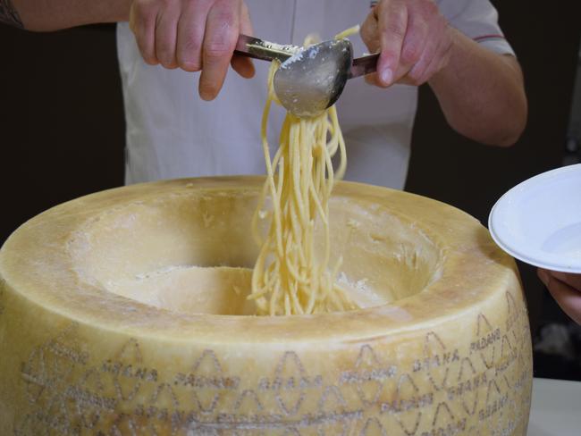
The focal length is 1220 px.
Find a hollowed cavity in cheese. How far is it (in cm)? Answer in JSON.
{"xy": [226, 253], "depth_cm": 106.4}
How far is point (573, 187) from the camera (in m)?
0.928
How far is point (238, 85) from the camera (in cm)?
123.1
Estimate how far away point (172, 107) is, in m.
1.256
